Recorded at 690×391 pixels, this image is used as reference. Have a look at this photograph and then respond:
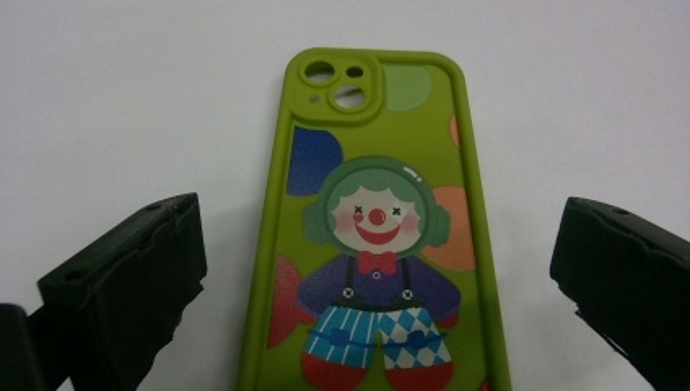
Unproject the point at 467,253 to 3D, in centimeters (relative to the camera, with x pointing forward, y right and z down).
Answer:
(11.5, 4.0, 1.9)

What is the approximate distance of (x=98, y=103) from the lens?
0.507 ft

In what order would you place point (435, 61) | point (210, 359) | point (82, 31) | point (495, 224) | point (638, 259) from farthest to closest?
point (82, 31) > point (435, 61) > point (495, 224) > point (210, 359) > point (638, 259)

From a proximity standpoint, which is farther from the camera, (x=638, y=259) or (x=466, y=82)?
(x=466, y=82)

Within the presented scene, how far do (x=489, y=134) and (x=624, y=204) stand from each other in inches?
2.23

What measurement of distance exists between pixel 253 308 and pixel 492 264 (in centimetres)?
7.6

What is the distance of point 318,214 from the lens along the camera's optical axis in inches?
4.75

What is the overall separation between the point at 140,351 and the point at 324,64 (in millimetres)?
124

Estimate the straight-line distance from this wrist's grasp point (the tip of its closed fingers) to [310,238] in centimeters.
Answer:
2.2

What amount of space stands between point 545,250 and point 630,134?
7.1cm

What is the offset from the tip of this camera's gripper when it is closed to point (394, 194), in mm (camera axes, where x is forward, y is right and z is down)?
(10, 8, -8)

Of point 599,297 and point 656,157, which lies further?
point 656,157

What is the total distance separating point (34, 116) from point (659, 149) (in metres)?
0.27

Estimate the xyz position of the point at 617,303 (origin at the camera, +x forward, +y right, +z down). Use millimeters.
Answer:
(71, 55, 22)

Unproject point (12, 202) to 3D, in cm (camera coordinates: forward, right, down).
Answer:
(13.3, -12.6, 0.3)

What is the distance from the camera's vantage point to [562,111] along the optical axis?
0.506 feet

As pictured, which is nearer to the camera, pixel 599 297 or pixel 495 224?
pixel 599 297

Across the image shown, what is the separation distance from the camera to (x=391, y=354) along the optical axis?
10.1 cm

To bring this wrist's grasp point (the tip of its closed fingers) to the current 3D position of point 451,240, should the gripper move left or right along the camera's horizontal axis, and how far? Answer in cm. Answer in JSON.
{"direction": "right", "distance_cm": 2.5}

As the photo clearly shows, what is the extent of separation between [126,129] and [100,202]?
0.03 m

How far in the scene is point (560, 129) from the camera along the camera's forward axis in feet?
0.49

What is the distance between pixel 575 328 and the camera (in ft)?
0.38

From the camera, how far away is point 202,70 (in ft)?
0.54

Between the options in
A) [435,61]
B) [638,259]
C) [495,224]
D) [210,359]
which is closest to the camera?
[638,259]

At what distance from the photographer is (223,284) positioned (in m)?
0.12

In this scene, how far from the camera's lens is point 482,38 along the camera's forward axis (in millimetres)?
175

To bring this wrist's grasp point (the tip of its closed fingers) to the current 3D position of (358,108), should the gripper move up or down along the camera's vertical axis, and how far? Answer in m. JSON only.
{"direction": "up", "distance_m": 0.041}
